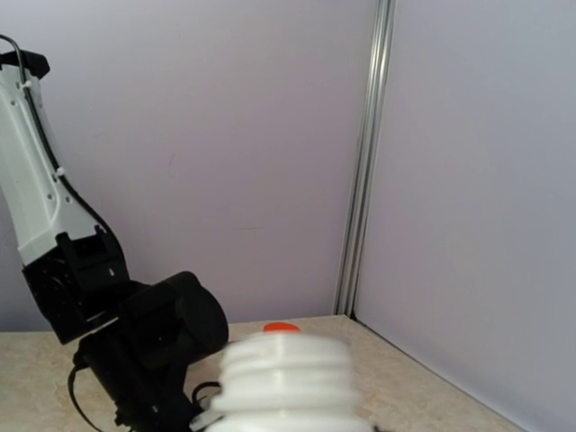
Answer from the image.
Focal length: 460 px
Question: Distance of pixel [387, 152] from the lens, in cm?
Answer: 94.0 cm.

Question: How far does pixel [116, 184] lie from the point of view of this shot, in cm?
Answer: 76.3 cm.

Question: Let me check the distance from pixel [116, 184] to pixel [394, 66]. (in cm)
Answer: 60.4 cm.

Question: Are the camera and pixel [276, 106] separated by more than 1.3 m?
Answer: No.

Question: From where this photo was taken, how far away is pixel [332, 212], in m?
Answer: 0.986 m.

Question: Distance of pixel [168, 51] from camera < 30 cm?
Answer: No.

